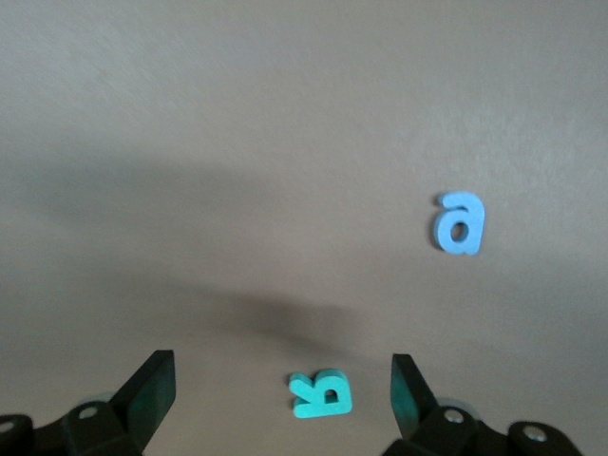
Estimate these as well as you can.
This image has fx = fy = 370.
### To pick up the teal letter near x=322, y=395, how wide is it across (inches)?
1.2

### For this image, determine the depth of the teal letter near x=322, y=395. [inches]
8.3

